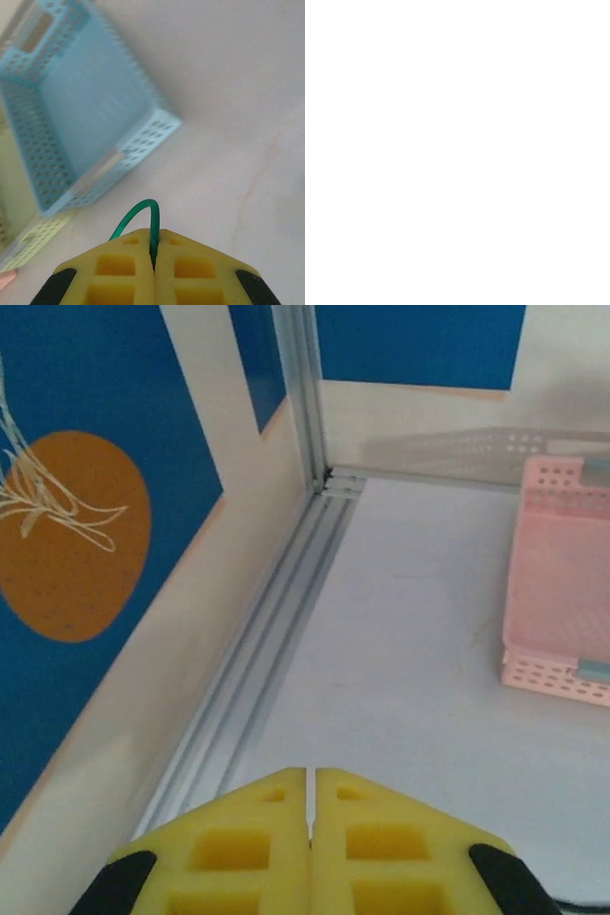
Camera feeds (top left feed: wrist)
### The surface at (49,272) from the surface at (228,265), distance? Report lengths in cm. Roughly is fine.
44 cm

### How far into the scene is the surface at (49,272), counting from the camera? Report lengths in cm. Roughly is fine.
42 cm

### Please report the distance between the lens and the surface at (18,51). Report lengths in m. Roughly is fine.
0.41 m

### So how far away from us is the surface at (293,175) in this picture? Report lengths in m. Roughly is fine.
0.24 m

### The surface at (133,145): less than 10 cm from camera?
no

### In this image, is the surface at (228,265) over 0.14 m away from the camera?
no

